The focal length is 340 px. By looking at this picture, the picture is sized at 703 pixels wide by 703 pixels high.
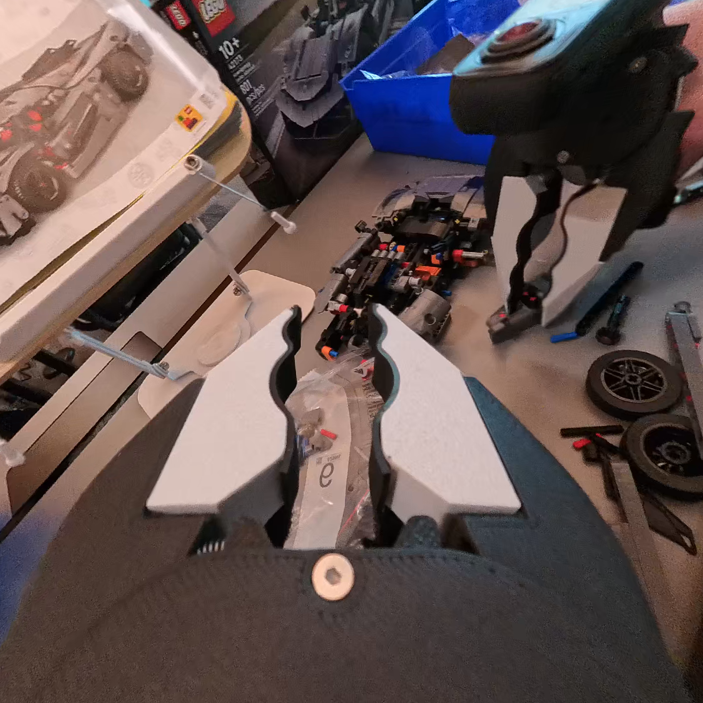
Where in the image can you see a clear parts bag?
(332, 433)

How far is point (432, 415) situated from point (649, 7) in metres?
0.183

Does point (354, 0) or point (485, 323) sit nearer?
point (485, 323)

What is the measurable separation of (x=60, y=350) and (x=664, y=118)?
2861mm

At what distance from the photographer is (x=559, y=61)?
11.1 centimetres

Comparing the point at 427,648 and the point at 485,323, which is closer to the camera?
the point at 427,648

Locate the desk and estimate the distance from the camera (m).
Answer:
(520, 398), 0.241 m

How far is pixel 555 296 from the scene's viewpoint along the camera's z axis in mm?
231

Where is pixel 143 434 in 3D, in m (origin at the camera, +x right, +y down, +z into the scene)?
(-0.047, 0.019, 0.075)

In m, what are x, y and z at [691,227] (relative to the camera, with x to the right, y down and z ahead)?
(0.251, -0.092, 0.260)

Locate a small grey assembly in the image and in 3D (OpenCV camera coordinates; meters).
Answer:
[514,318], at (0.119, -0.025, 0.253)

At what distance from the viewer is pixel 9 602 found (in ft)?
1.041

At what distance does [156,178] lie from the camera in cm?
24.7

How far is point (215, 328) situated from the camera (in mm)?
409

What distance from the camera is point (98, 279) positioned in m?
0.246

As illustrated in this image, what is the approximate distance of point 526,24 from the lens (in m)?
0.121

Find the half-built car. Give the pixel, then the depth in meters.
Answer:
(403, 264), 0.288 meters

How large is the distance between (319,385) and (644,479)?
0.227 meters

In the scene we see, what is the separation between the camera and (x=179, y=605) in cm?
4.6

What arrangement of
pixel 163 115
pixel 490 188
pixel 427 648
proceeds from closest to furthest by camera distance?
pixel 427 648
pixel 490 188
pixel 163 115

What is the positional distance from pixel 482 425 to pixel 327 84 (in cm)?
58.7
